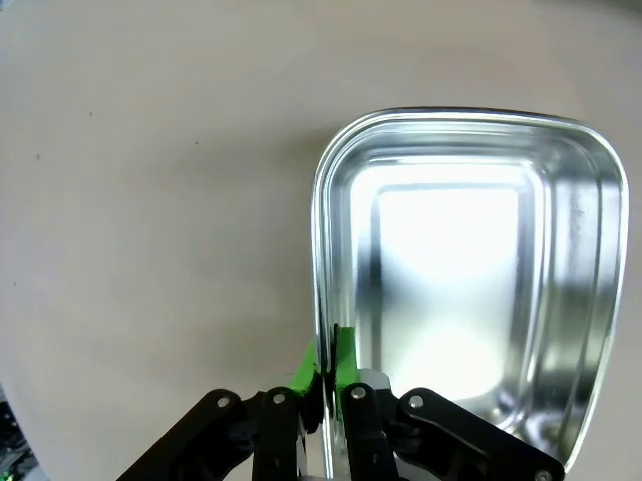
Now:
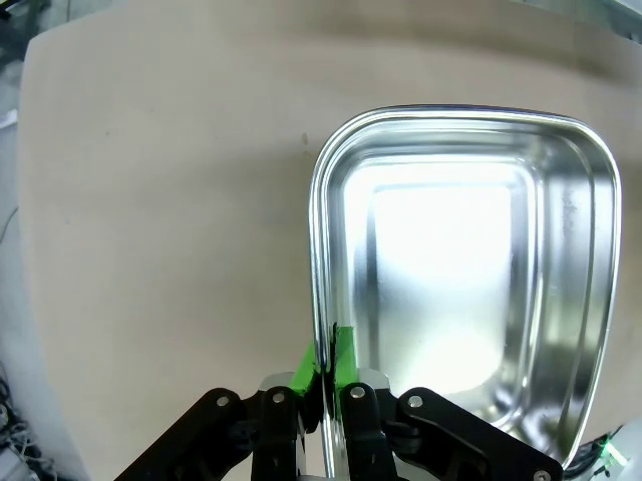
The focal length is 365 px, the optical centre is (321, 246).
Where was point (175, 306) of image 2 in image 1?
[153, 406]
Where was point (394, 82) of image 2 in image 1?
[495, 34]
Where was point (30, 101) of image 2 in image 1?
out of view
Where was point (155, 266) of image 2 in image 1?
[118, 351]
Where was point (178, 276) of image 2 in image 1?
[150, 367]
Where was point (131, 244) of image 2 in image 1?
[83, 317]
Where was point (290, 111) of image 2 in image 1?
[311, 89]
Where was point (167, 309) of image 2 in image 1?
[143, 408]
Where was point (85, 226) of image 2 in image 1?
[29, 288]
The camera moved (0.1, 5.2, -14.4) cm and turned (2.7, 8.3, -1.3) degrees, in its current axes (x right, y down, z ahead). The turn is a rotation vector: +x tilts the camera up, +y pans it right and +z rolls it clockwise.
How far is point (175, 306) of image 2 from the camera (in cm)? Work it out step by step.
In image 1: (153, 406)
Lens distortion: too large to triangulate
Estimated depth: about 32.2 cm
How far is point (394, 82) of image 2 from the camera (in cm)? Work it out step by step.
In image 1: (495, 34)
Lens distortion: too large to triangulate
Estimated depth: about 31.0 cm
